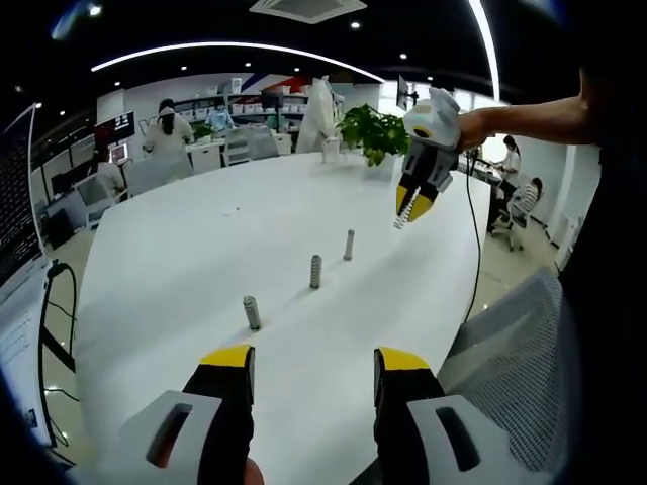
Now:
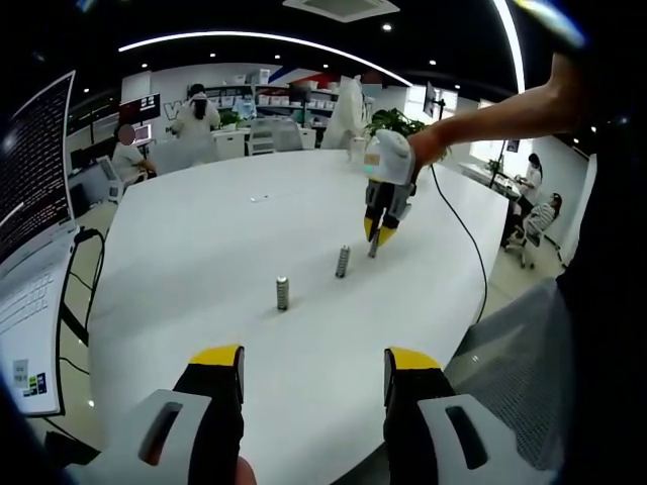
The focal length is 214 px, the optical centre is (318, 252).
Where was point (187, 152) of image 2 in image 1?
[162, 169]
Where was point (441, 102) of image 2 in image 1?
[414, 95]
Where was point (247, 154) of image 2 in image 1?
[223, 165]
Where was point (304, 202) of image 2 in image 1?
[278, 210]
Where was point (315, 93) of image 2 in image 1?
[288, 97]
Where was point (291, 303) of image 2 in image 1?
[263, 322]
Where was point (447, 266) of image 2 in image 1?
[431, 262]
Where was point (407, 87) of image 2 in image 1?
[380, 83]
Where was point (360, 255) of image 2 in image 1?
[334, 260]
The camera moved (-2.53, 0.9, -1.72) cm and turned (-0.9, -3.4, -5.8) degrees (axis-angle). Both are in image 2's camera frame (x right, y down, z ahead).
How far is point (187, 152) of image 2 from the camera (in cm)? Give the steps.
Match in image 1: (162, 169)
Lens distortion: too large to triangulate
Depth by eye: about 103.1 cm
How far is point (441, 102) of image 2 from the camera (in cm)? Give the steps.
Match in image 1: (414, 95)
Lens distortion: too large to triangulate
Depth by eye: about 155.0 cm
